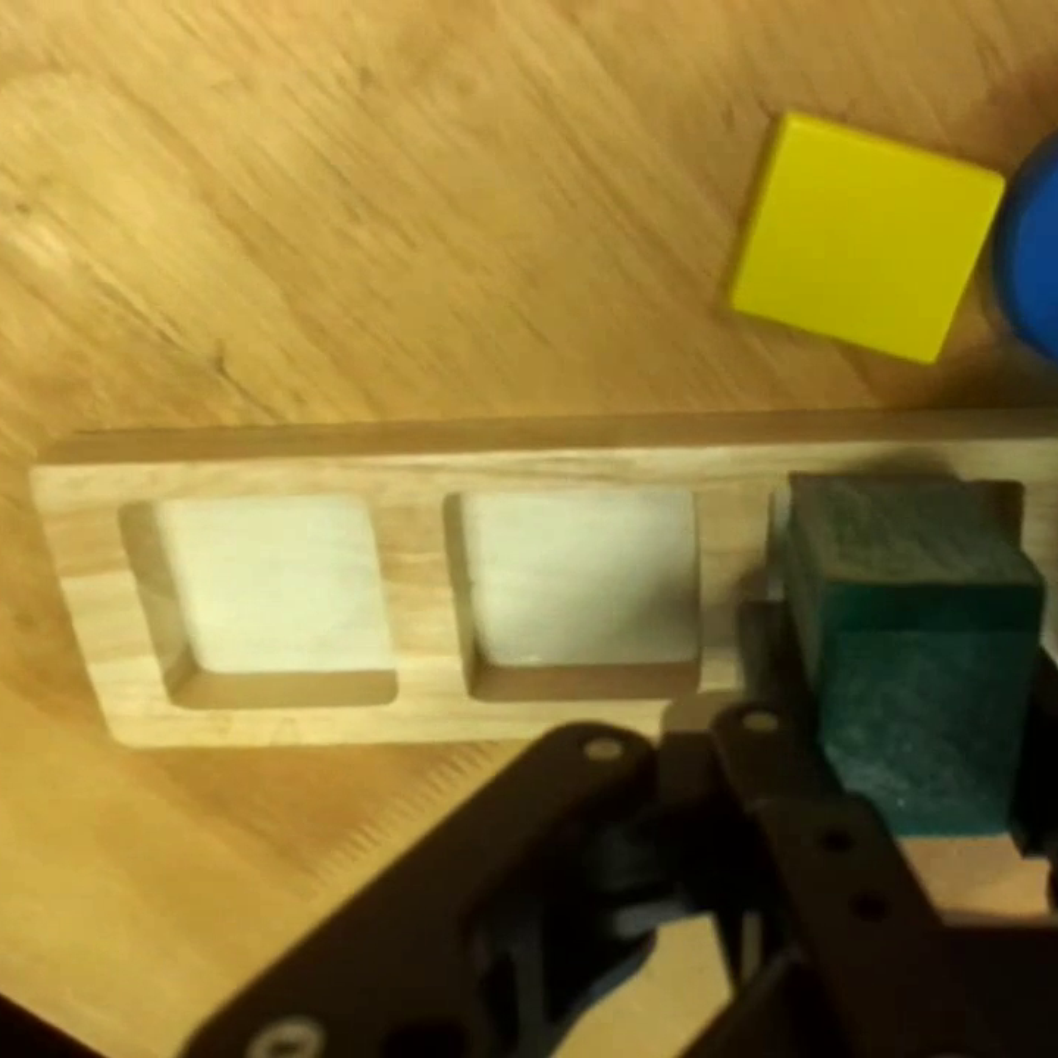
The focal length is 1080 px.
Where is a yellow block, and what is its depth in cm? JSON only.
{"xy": [876, 210], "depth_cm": 15.0}
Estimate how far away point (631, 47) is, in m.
0.150
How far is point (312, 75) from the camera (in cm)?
15.1
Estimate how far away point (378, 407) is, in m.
0.174
